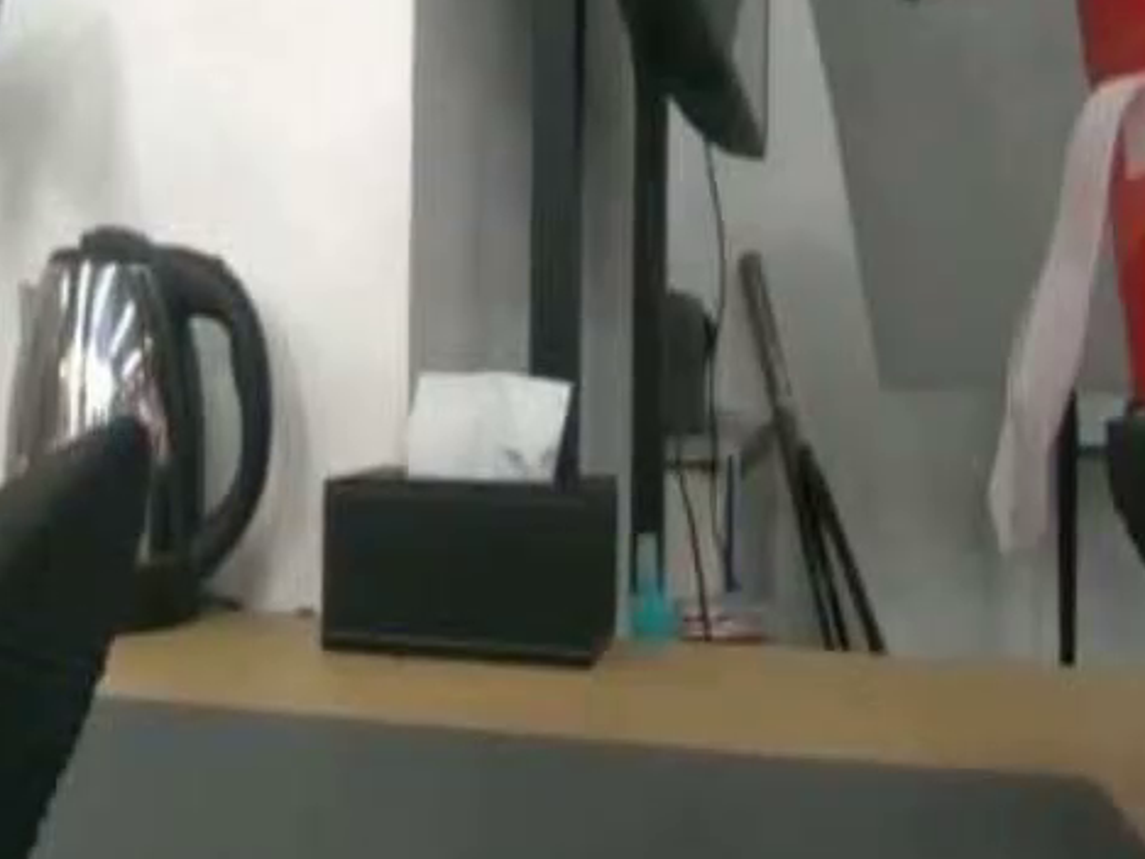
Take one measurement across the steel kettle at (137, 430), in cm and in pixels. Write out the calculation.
True span ≈ 19.3 cm
Opposite edges: (9, 416), (269, 445)
Span in pixels = √((269 − 9)² + (445 − 416)²) = 262 px
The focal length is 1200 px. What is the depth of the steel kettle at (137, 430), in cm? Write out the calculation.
Depth = focal length × true span ÷ span in pixels = 1200 × 19.3 ÷ 262 = 88.4 cm
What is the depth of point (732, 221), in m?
3.137
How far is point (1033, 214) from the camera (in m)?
1.688
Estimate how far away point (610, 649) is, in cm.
88.4
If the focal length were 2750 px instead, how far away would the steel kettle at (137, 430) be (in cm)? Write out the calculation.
Depth = focal length × true span ÷ span in pixels = 2750 × 19.3 ÷ 262 = 202.6 cm
